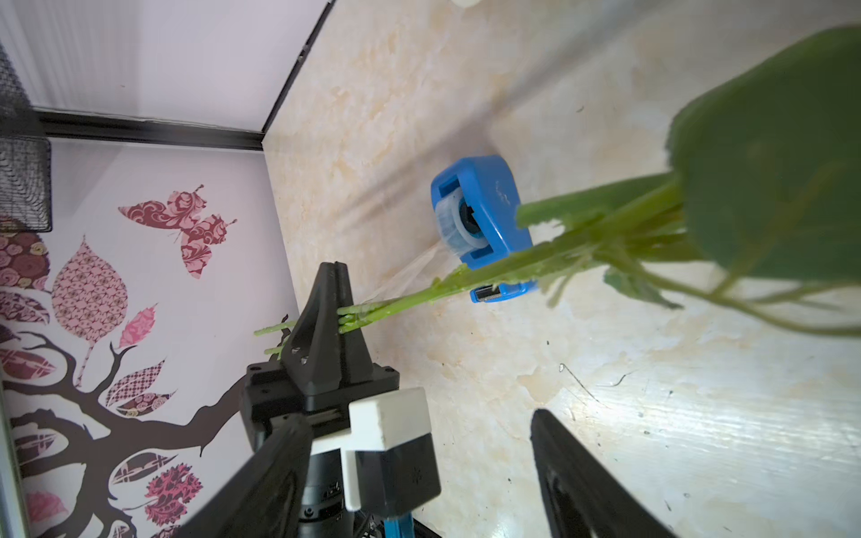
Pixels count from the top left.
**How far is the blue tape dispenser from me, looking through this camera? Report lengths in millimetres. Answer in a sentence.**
I'd say 239 millimeters.

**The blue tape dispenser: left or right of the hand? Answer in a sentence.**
I'm going with right.

